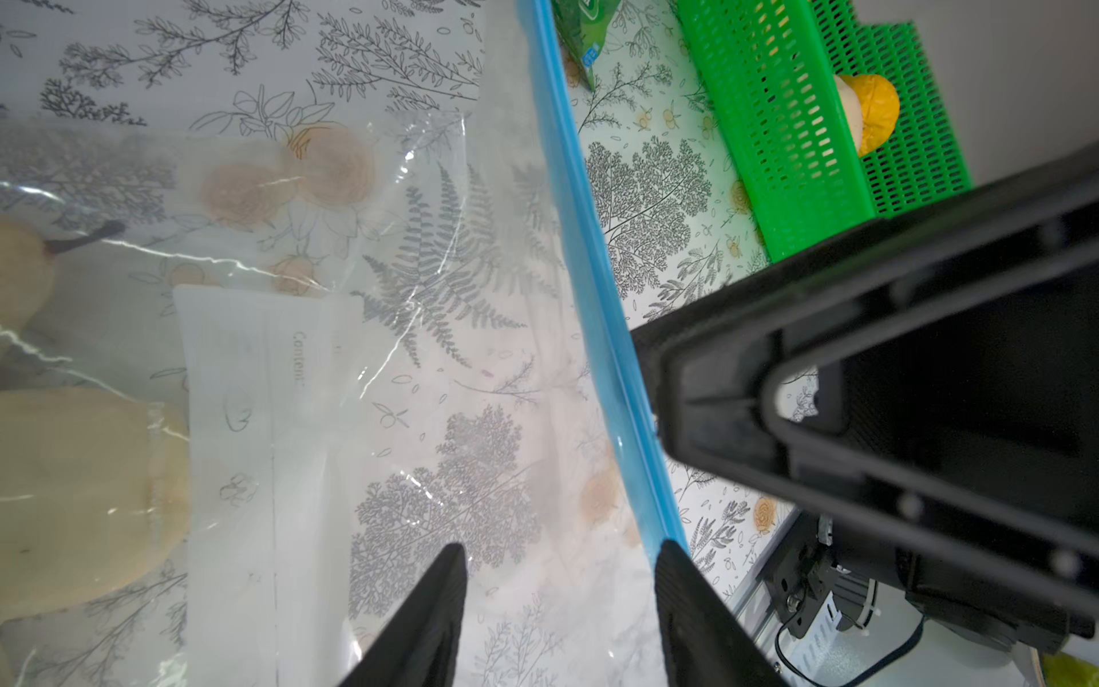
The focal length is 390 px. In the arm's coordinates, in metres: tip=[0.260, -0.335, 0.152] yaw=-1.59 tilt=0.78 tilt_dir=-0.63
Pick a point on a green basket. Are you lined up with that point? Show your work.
Green basket: pixel (769, 48)
Where the gripper would land, going straight down: (435, 473)
Error right in the image ≈ 0.207 m
Error up in the image ≈ 0.270 m
Image right, in the arm's axes = (cos(yaw), sin(yaw)) = (cos(-1.59), sin(-1.59)) = (-0.019, -1.000)
Image up, in the arm's axes = (-sin(yaw), cos(yaw)) = (1.000, -0.019)
Move = error right · image right + error up · image up = 0.207 · (-0.019, -1.000) + 0.270 · (1.000, -0.019) = (0.266, -0.212) m
Goal = tip + move = (0.260, -0.335) + (0.266, -0.212) = (0.526, -0.547) m
Distance to move = √(0.266² + (-0.212)²) = 0.340 m
Lined up (within 0.02 m)? 0.340 ≥ 0.02, so no
